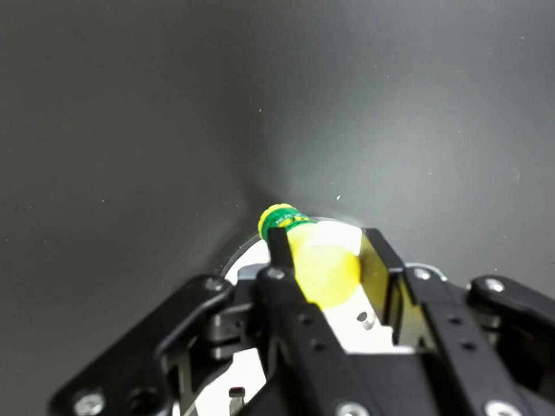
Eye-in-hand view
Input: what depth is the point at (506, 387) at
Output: about 7.6 centimetres
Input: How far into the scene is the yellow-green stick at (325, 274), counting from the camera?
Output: about 16.3 centimetres
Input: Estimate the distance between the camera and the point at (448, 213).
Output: about 32.0 centimetres
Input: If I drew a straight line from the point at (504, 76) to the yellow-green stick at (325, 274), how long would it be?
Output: about 23.4 centimetres
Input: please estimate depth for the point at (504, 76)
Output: about 30.9 centimetres
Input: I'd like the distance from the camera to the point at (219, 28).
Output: about 27.1 centimetres
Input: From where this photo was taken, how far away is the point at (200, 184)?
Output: about 28.6 centimetres
